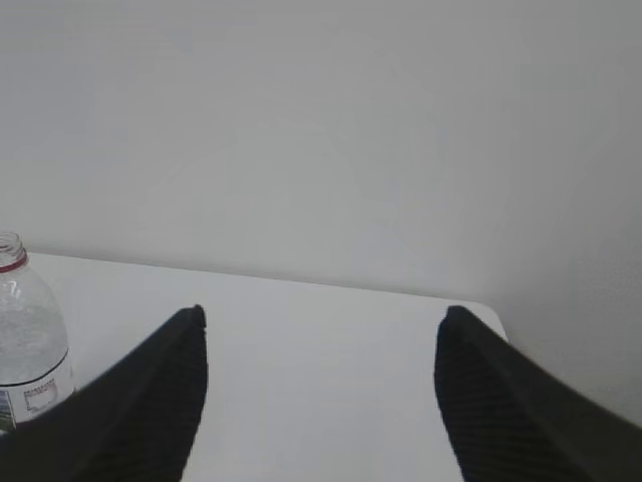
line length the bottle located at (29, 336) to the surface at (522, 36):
22.0 in
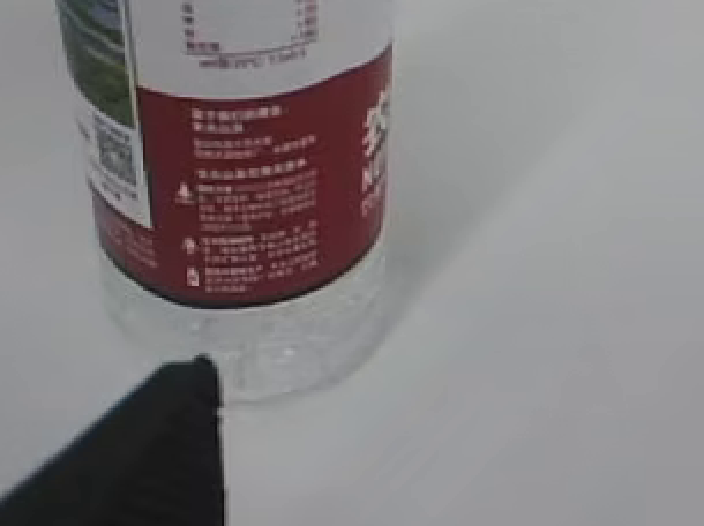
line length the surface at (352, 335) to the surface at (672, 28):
7.4 in
